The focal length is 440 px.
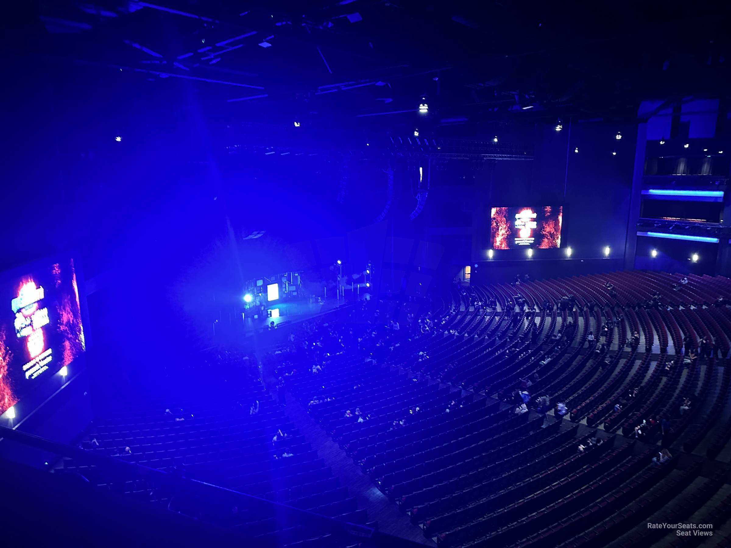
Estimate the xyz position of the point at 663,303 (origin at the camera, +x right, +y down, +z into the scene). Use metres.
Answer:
(13.30, 1.31, 19.48)

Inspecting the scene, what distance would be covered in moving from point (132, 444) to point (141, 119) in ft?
26.4

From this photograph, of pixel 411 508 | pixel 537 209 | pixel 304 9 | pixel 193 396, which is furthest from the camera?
pixel 537 209

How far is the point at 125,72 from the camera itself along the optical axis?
1006cm

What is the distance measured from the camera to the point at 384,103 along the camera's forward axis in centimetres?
1457

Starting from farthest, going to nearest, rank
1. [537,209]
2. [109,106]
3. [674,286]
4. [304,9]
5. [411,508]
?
[537,209] > [674,286] > [109,106] > [411,508] > [304,9]

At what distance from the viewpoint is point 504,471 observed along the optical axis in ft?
27.7

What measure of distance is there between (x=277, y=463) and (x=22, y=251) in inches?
260

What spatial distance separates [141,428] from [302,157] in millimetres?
12139

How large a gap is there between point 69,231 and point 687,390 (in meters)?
15.7

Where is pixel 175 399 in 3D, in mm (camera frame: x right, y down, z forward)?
(-5649, 3740, 12969)

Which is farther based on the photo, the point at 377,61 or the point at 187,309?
the point at 187,309

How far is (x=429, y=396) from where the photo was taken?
12398 mm

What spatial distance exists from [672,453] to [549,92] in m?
10.8

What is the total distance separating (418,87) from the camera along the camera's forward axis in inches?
511

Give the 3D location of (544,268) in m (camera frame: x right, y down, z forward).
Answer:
(11.19, -0.31, 27.36)

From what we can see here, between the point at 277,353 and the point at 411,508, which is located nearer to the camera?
the point at 411,508

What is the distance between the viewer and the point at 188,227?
1502 cm

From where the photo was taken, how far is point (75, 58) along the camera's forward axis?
768 centimetres

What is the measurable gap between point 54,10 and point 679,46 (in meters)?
13.1

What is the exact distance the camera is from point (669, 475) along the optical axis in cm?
784

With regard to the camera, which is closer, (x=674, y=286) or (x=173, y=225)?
(x=173, y=225)

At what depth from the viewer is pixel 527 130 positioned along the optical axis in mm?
25500
